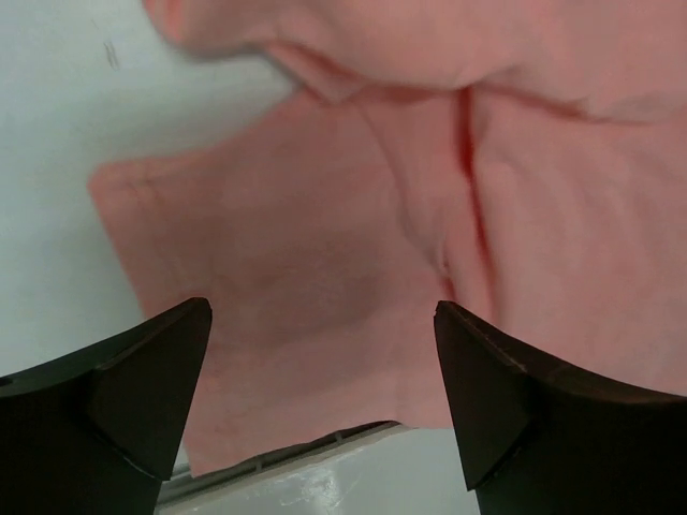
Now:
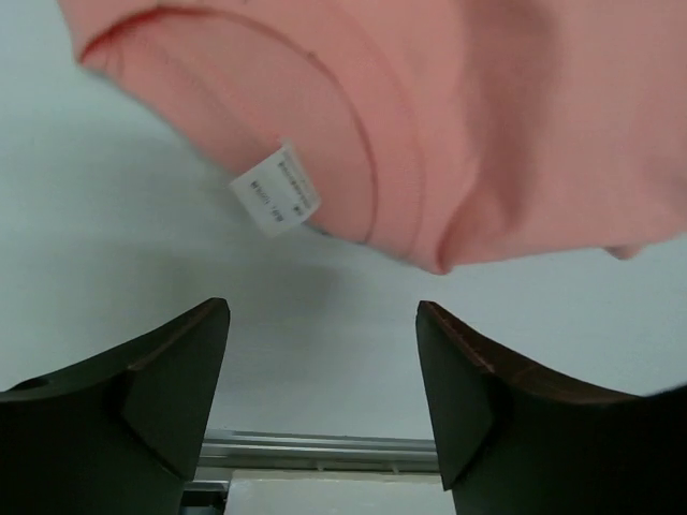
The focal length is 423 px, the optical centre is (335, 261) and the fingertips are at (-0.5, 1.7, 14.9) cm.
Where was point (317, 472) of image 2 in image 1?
[256, 474]
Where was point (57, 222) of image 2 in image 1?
out of view
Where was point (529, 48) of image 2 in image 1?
out of view
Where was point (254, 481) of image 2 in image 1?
[190, 511]
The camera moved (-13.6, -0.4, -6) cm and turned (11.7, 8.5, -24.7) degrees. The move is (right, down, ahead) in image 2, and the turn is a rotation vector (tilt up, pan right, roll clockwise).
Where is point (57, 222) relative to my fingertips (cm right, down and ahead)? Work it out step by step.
In image 1: out of view, so can't triangulate
Depth ≈ 18.0 cm
Right of the camera ≈ -12.0 cm
Down from the camera ≈ -1.7 cm
From the fingertips = (right, down, depth) − fingertips = (-12.0, -1.7, 18.0) − (-0.5, 1.7, 14.9) = (-11.5, -3.4, 3.1) cm
If I closed now, would that point be between the fingertips? no
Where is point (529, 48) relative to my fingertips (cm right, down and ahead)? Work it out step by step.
In image 1: out of view, so can't triangulate
Depth ≈ 17.9 cm
Right of the camera = (x − centre x) × depth ÷ focal length = (529 − 335) × 17.9 ÷ 423 = 8.2 cm
Down from the camera = (y − centre y) × depth ÷ focal length = (48 − 261) × 17.9 ÷ 423 = -9.0 cm
From the fingertips = (right, down, depth) − fingertips = (8.2, -9.0, 17.9) − (-0.5, 1.7, 14.9) = (8.7, -10.7, 3.0) cm
If I closed now, would that point be between the fingertips? no
